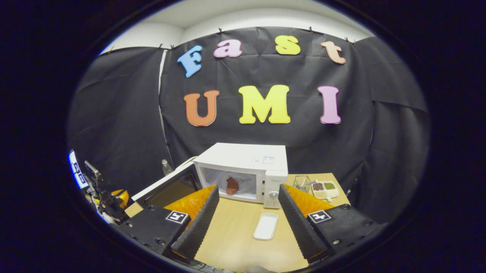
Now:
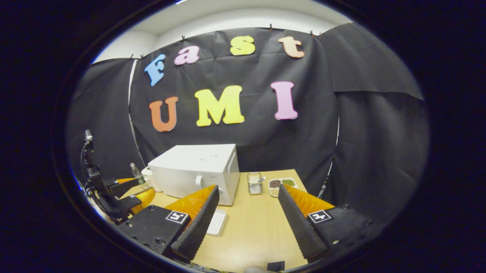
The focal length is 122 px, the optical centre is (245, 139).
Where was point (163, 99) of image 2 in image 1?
[202, 92]
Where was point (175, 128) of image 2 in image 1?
[214, 123]
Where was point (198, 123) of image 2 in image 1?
[241, 120]
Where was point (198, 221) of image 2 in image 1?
on the gripper
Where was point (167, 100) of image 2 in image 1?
[206, 93]
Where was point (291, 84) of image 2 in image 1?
[336, 89]
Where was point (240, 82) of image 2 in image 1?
[287, 82]
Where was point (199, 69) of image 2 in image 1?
[243, 64]
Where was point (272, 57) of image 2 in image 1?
[317, 60]
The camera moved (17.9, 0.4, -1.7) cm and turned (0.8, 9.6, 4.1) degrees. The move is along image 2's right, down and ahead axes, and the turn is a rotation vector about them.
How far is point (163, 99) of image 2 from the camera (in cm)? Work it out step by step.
Same point in image 1: (202, 92)
Lens distortion: too large to triangulate
Depth by eye ≈ 82.9 cm
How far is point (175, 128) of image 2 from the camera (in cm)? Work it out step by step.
Same point in image 1: (214, 123)
Lens distortion: too large to triangulate
Depth by eye ≈ 90.6 cm
